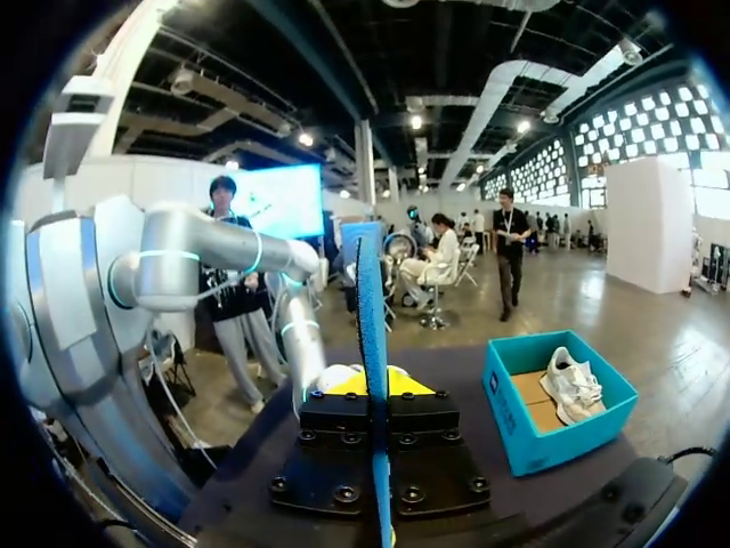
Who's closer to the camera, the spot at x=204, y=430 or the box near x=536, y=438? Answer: The box near x=536, y=438.
